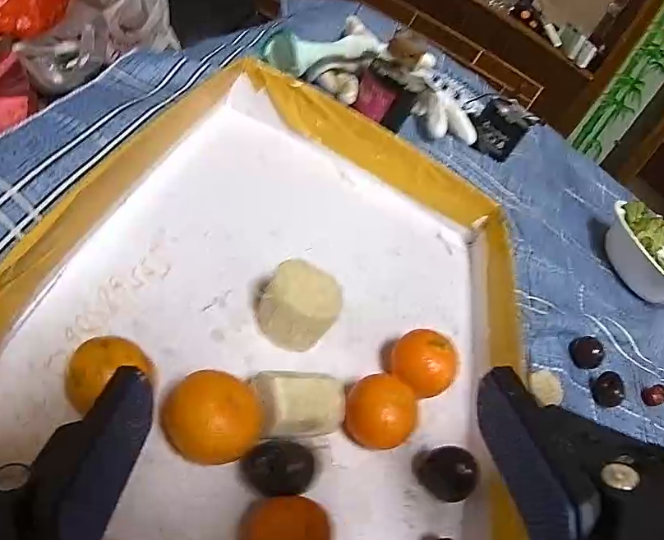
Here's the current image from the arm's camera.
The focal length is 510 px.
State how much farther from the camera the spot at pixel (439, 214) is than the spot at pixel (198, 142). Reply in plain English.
It's 7.4 centimetres farther away.

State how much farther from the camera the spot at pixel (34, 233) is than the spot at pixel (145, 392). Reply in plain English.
It's 5.6 centimetres farther away.

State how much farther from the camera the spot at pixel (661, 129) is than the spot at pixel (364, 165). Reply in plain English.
It's 82.9 centimetres farther away.

